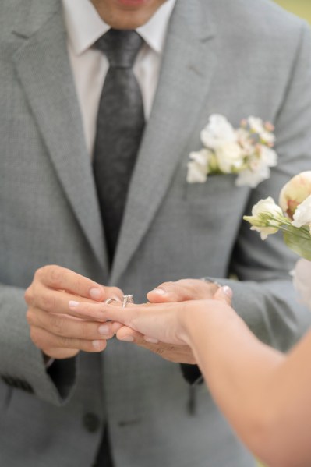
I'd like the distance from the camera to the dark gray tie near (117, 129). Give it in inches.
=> 57.0 in
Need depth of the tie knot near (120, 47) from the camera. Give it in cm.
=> 143.9 cm
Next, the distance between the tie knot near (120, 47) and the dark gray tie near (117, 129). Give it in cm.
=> 11.6 cm
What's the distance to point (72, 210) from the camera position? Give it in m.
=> 1.431 m
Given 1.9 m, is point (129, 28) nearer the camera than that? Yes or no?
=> yes
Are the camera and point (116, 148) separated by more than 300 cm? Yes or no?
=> no
